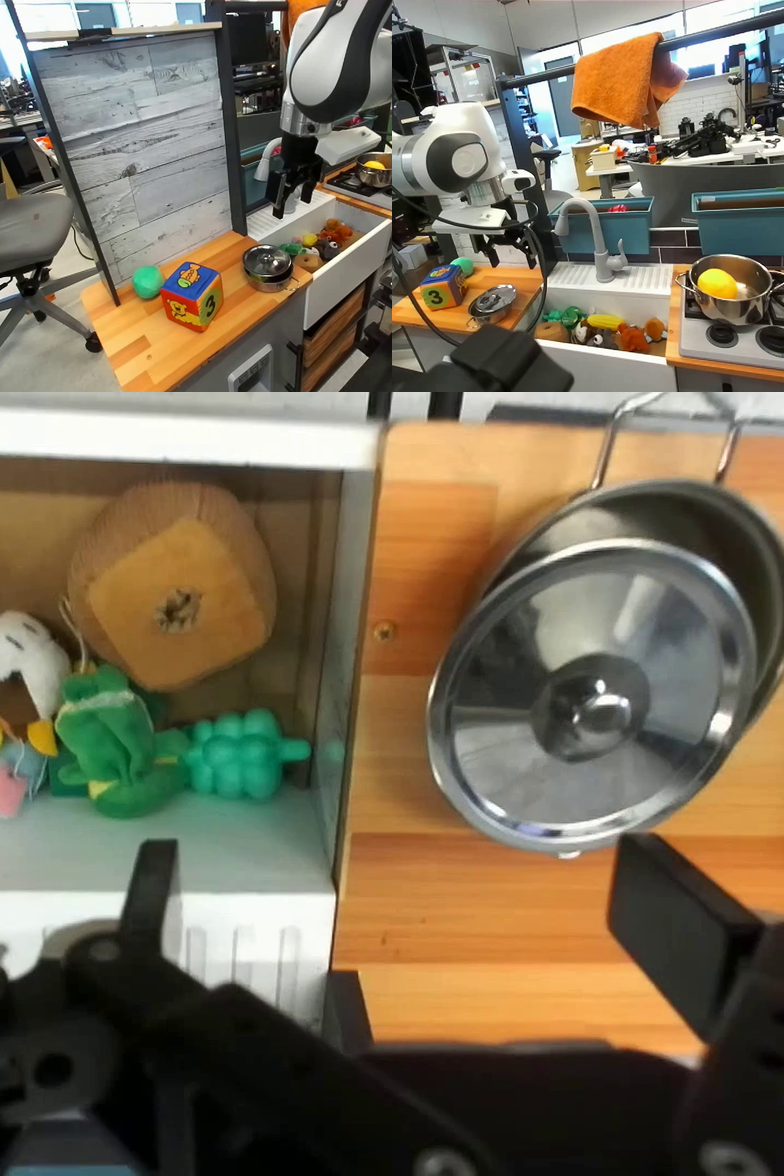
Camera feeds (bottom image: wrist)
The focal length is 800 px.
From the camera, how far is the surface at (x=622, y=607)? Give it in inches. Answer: About 10.0 inches from the camera.
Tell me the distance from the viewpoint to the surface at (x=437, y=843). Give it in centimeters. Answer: Looks like 30.8 centimeters.
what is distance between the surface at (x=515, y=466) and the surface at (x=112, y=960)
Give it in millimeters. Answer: The distance is about 205 millimeters.
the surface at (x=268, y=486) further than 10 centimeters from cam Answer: yep
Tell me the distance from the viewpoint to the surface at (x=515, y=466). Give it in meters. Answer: 0.252 meters, roughly.
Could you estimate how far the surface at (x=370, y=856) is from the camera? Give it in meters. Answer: 0.305 meters.
